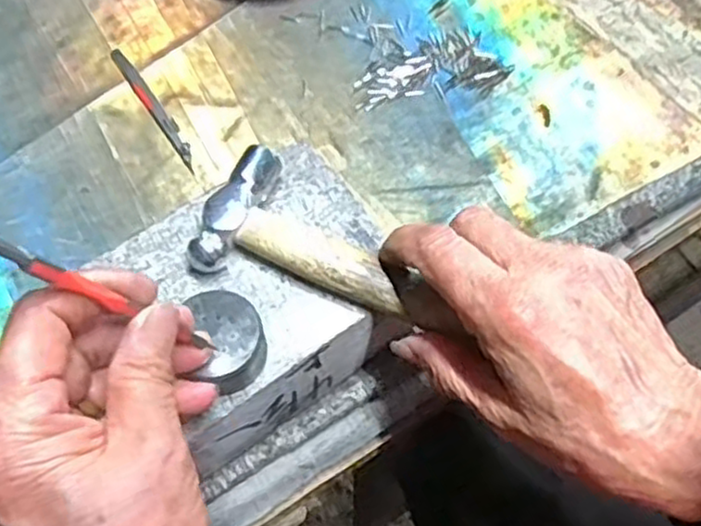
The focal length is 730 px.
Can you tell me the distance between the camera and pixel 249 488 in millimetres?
333

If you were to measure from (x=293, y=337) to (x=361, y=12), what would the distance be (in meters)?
0.26

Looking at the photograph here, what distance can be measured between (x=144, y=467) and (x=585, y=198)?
288mm

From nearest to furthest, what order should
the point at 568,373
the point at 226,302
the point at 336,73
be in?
the point at 568,373
the point at 226,302
the point at 336,73

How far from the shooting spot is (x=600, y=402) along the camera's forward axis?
23.6 cm

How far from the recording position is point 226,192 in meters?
0.32

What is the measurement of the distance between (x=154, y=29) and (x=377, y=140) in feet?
0.54

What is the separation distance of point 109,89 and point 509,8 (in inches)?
10.15

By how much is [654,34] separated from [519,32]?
0.08 meters

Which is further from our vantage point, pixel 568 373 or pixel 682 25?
pixel 682 25

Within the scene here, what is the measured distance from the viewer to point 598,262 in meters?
0.26

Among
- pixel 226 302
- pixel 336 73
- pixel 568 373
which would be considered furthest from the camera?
pixel 336 73

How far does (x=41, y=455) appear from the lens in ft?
0.64

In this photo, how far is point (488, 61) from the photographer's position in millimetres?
452

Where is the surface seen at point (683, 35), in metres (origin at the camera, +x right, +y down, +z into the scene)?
(0.205, -0.140, 0.461)

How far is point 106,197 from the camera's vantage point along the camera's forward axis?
1.333 feet

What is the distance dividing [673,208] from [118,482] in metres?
0.32

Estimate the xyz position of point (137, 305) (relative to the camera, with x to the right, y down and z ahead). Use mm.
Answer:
(-71, 14, 239)

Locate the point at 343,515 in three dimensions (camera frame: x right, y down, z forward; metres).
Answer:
(-0.009, 0.288, 0.831)

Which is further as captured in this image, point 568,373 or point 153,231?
point 153,231

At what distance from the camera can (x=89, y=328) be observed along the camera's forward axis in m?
0.24

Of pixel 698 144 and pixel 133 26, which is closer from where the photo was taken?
pixel 698 144

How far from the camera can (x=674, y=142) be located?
42.2 centimetres
